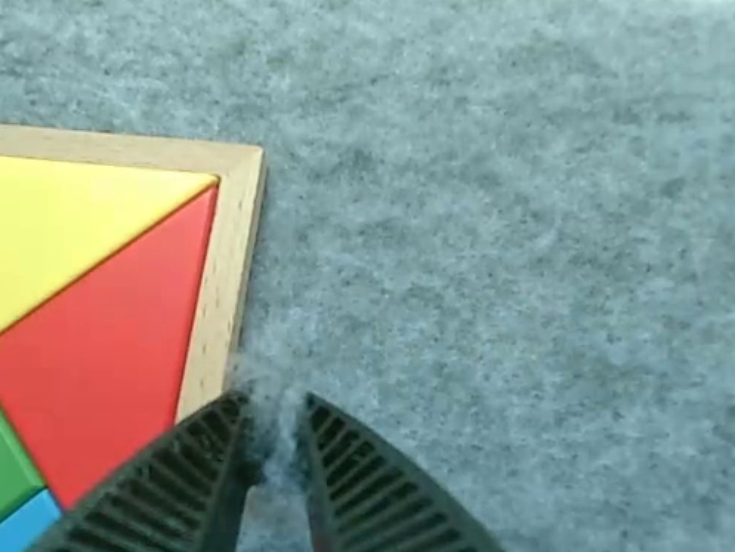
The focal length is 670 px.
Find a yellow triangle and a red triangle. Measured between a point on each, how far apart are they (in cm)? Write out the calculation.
Yellow triangle: pixel (5, 228), depth ≈ 16.3 cm
Red triangle: pixel (85, 375), depth ≈ 15.0 cm
Gap in the image plane ≈ 4.1 cm
Depth gap = 16.3 - 15.0 = 1.3 cm
Total distance = √(gap in the image plane² + depth gap²) = √(4.1² + 1.3²) = 4.3 cm
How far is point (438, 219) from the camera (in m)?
0.169
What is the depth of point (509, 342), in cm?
15.8
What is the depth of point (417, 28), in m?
0.188
